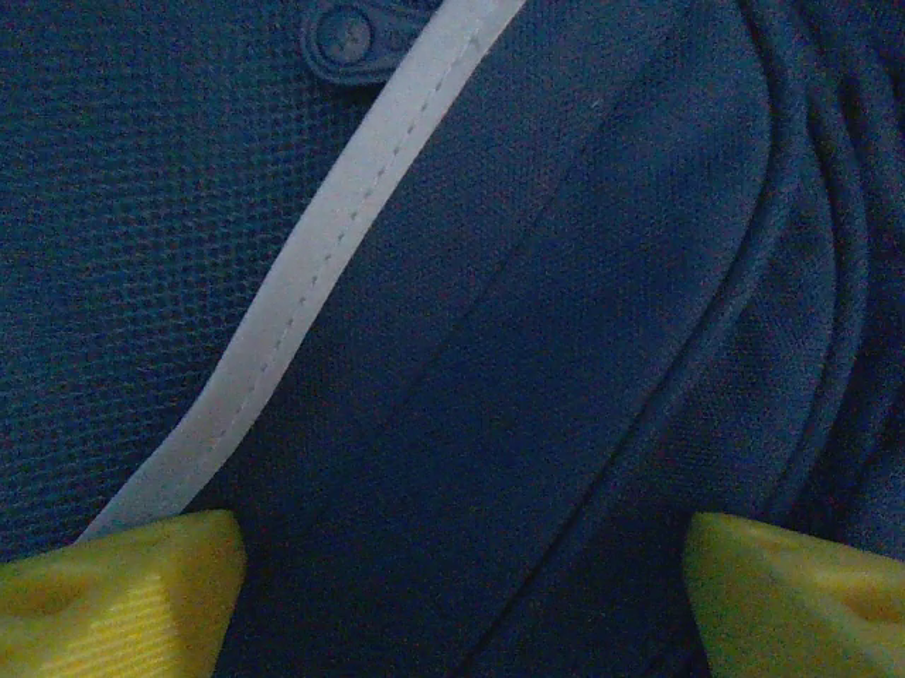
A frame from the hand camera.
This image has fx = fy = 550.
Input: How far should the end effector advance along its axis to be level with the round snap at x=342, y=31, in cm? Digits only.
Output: 2.8
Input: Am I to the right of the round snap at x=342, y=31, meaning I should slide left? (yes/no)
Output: Yes
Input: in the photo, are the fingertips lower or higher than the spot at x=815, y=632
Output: Higher
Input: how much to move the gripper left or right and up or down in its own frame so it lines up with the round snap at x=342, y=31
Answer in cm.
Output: left by 1.9, up by 7.7
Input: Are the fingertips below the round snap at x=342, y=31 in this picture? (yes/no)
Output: Yes
